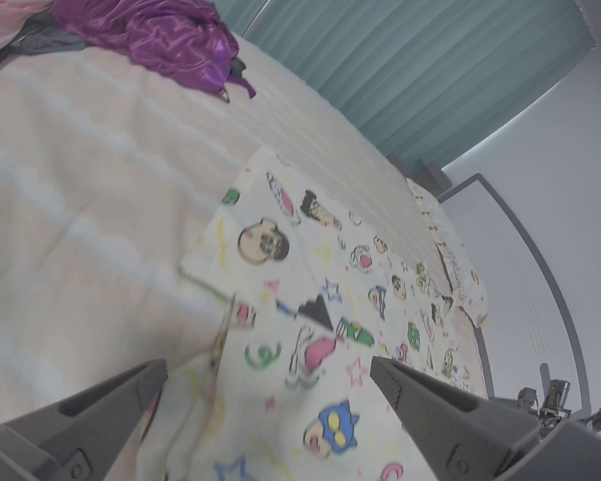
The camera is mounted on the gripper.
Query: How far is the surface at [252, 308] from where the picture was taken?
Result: 12.5 centimetres or so.
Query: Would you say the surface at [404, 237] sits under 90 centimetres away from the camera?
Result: Yes.
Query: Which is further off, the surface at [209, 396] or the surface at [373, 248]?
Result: The surface at [373, 248].
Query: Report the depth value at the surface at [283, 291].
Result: The camera is 15.6 centimetres from the surface at [283, 291].
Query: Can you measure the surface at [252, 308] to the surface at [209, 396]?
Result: Best guess: 5.7 centimetres.
